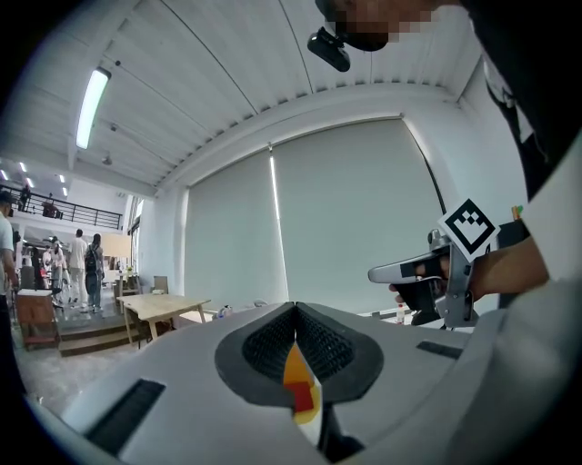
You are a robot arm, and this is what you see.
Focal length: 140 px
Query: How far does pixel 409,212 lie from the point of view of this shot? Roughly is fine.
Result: Close to 3 ft.
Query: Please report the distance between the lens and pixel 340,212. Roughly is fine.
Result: Close to 4 ft.
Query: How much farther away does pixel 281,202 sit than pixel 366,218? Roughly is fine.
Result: Estimated 1 ft.
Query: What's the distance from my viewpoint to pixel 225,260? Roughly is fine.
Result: Looks like 5 ft.
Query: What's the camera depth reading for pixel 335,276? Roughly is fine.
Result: Somewhere near 4 ft.
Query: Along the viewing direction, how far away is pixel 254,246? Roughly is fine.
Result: Approximately 5 ft.
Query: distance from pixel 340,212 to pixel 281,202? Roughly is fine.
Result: My estimate is 2 ft.
